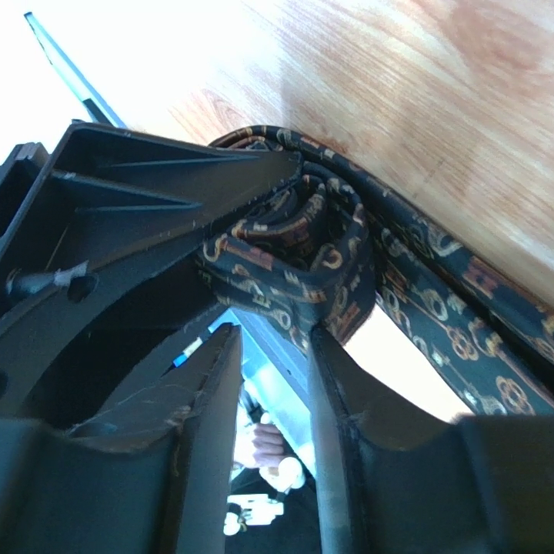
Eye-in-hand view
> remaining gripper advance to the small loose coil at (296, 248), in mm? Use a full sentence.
Ignoring sideways offset, the small loose coil at (296, 248) is ahead of the fingertips along the tool axis by 23mm.
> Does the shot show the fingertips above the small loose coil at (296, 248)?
No.
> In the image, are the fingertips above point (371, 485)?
Yes.
